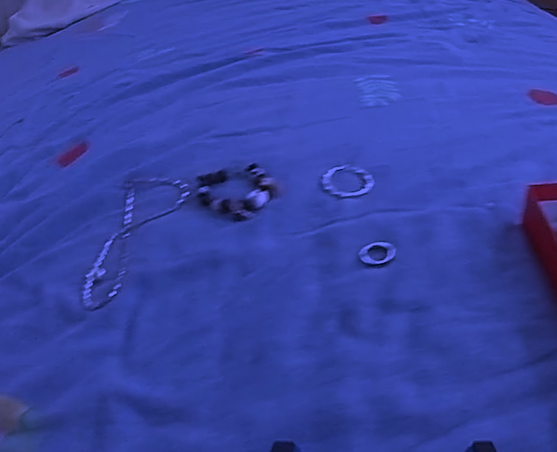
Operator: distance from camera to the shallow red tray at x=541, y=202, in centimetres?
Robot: 34.6
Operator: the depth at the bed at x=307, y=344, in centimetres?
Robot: 29.8
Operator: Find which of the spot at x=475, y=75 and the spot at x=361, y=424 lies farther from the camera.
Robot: spot at x=475, y=75
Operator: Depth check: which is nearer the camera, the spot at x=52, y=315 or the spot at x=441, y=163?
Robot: spot at x=52, y=315
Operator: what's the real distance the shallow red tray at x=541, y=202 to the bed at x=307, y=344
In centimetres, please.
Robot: 20.6
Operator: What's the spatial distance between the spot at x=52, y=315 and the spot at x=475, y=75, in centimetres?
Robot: 55.3
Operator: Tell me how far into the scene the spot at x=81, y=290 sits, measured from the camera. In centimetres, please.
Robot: 36.4
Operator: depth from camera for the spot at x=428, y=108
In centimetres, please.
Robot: 53.1
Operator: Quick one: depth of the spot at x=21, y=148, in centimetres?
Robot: 59.9
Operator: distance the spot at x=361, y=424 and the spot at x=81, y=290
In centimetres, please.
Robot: 23.0
